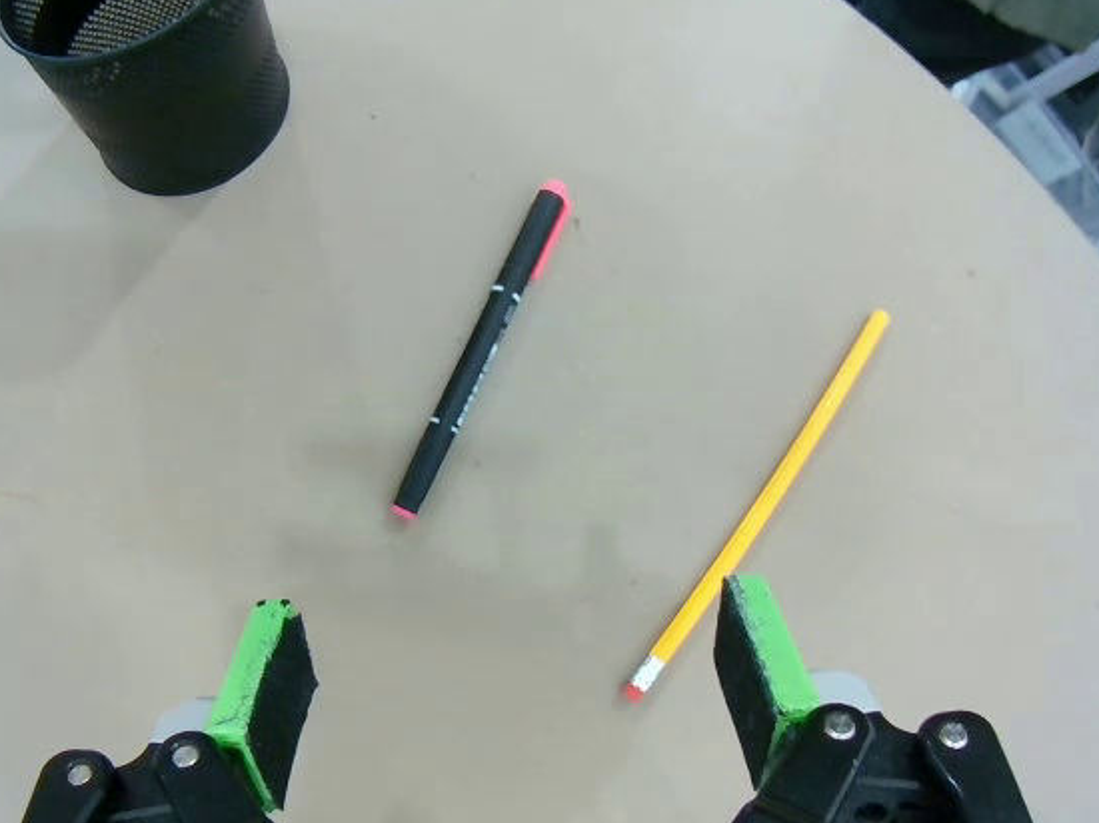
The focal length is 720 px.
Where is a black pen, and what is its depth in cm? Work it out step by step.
Pixel: (482, 354)
Edge pixels: (397, 515), (563, 185)
Size in pixels = sqrt((563 - 397)^2 + (515 - 185)^2) = 369 px
Real size: about 13.3 cm
Depth = focal length * real size / size in pixels = 720 * 13.3 / 369 = 26.0 cm
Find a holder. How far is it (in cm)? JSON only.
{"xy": [150, 54], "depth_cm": 15.8}
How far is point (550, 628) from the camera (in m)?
0.248
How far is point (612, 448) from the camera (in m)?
0.256
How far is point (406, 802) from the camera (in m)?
0.235
